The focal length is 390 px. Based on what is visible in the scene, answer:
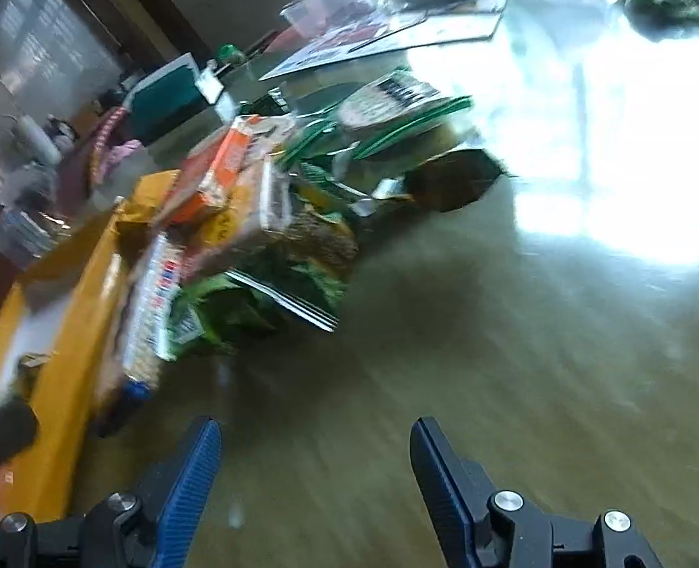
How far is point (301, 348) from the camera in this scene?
8.11 inches

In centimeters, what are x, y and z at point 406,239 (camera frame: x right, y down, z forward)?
(3.3, -2.5, 22.3)

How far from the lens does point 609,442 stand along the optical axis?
116mm

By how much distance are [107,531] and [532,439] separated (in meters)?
0.141

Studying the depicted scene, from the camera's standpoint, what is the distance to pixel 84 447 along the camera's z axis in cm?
22.6

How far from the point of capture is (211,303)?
0.165 metres

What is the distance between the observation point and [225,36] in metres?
1.566

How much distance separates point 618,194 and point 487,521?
191 millimetres

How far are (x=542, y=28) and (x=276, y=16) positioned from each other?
1611 mm

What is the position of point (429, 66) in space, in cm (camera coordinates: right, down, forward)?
(7.8, -20.4, 32.5)

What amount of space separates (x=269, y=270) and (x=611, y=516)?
154mm

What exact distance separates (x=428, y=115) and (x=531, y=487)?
20.7 centimetres

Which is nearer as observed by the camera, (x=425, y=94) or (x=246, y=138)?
(x=425, y=94)

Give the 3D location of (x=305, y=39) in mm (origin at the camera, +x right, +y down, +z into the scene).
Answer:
(-63, -414, 570)

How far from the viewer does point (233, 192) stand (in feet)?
0.768

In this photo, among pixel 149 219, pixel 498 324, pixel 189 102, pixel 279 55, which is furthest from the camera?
pixel 279 55

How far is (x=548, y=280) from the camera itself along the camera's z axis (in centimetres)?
16.9

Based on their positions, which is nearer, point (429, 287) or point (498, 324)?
point (498, 324)

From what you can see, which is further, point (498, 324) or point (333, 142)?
point (333, 142)

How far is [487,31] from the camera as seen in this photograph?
1.080 feet

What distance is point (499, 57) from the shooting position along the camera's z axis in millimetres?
297

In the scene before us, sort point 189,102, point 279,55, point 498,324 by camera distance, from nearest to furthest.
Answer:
point 498,324 < point 189,102 < point 279,55
